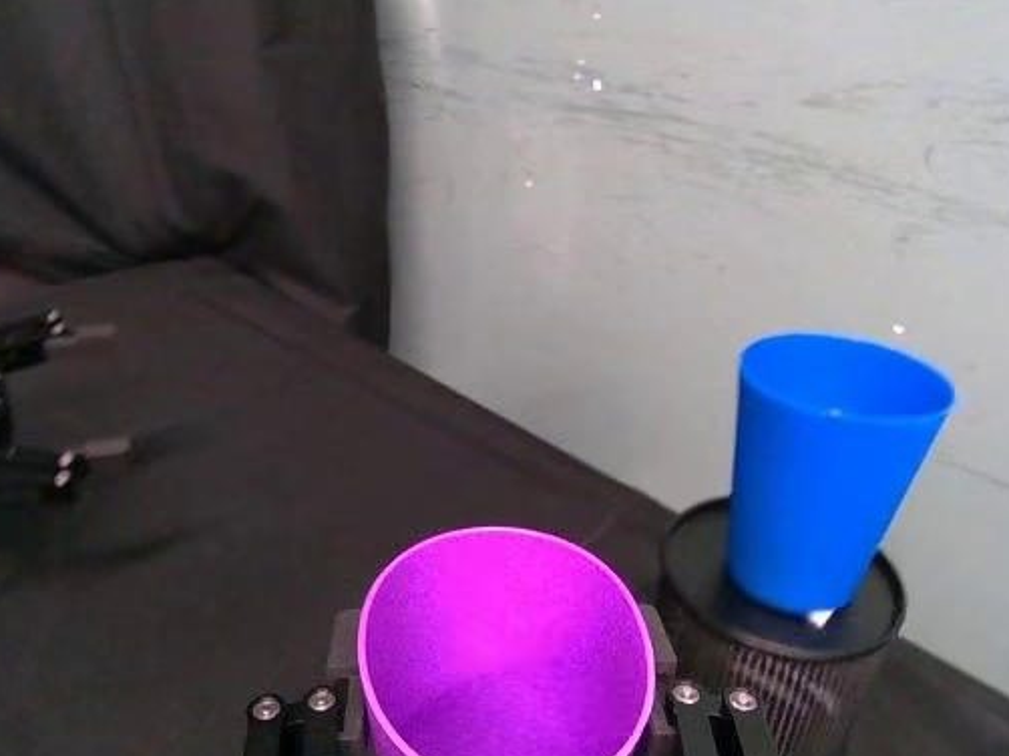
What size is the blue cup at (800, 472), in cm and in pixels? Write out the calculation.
True span ≈ 9.5 cm
Opposite edges: (742, 590), (866, 342)
Span in pixels = √((866 − 742)² + (590 − 342)²) = 277 px
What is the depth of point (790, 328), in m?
0.66
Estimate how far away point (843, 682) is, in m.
0.26
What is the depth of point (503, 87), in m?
0.84
